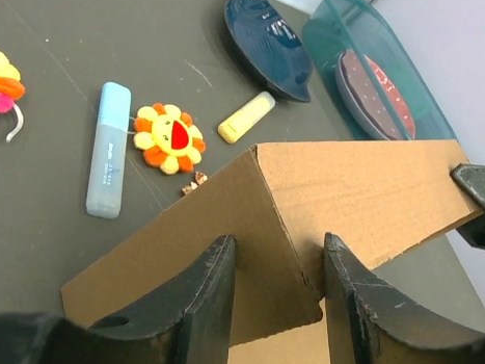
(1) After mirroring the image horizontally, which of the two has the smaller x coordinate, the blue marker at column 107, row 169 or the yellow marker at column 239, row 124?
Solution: The yellow marker
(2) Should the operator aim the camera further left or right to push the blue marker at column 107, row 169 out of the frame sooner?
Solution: Right
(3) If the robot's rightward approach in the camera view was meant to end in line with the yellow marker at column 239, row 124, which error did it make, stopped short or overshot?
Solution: Overshot
